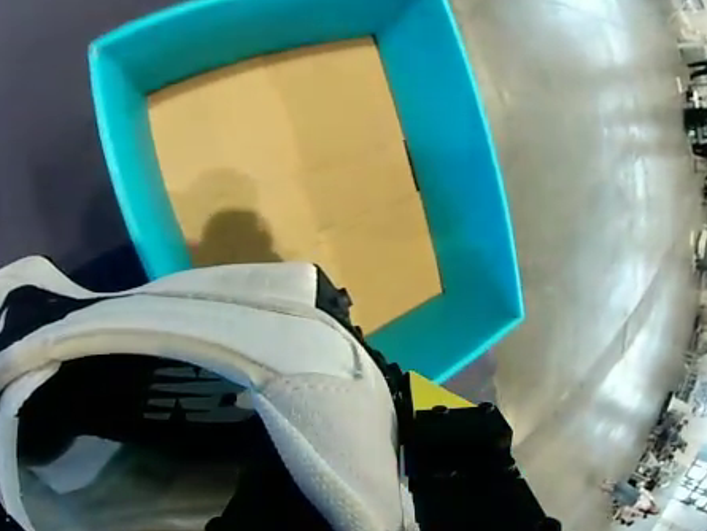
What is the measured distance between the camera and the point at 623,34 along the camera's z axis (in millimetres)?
1932

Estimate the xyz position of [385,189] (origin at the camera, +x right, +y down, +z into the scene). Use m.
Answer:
(0.037, -0.089, 0.388)

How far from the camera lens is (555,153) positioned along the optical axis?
1.66 m

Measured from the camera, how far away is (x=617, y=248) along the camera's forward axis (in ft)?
7.24

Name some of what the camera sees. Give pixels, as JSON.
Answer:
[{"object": "white mesh lace-up shoe", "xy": [173, 339]}]

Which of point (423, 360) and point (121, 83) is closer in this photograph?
point (121, 83)

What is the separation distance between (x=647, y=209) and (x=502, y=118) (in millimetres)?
2513

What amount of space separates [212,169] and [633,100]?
364.0 cm

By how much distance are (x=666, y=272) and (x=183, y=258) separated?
17.178 feet

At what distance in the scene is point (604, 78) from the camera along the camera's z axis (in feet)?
5.96

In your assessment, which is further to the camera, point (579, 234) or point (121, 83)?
point (579, 234)

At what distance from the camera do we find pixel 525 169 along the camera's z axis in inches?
61.82

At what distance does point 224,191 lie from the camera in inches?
12.66

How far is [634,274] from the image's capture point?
8.184 ft

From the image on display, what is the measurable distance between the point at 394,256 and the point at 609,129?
2688 millimetres

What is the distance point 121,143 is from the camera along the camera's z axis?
0.588ft

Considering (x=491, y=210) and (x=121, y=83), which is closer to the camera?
(x=121, y=83)

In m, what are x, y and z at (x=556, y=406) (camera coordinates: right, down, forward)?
(1.642, 1.194, 2.218)
